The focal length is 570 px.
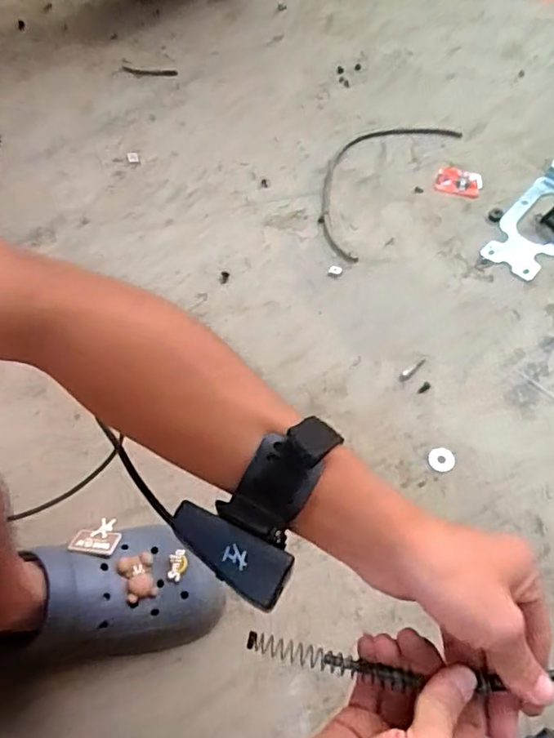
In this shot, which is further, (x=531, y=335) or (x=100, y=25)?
(x=100, y=25)

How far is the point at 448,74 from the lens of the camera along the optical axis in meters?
1.043

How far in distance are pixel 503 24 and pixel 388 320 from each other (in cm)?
76.8

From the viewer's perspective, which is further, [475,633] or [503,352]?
[503,352]

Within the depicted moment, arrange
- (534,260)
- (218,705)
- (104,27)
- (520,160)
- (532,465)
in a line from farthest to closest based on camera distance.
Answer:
(104,27) > (520,160) > (534,260) > (532,465) > (218,705)

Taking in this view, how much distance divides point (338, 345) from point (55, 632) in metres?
0.446

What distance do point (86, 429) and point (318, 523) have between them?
0.447 metres

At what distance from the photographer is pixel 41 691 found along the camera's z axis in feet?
1.746

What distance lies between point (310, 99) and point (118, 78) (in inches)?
13.35

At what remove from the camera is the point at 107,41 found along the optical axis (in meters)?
1.044

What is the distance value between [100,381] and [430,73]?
3.254 feet

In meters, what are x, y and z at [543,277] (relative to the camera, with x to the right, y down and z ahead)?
(0.371, -0.128, 0.794)

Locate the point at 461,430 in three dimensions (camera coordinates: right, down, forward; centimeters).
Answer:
(21.8, 7.3, 67.6)

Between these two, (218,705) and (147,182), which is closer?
(218,705)

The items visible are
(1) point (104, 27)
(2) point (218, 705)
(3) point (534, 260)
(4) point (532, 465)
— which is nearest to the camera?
(2) point (218, 705)

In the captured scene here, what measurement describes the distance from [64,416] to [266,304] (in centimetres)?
29.4

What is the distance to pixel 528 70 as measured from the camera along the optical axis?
1055mm

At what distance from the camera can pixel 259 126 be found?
94.8cm

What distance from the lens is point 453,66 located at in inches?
41.45

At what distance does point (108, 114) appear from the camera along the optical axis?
95.4cm

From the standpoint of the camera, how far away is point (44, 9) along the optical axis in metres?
1.092

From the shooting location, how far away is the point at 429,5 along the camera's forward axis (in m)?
1.133

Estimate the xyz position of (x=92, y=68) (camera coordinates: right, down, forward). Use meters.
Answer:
(-0.327, -0.535, 1.013)
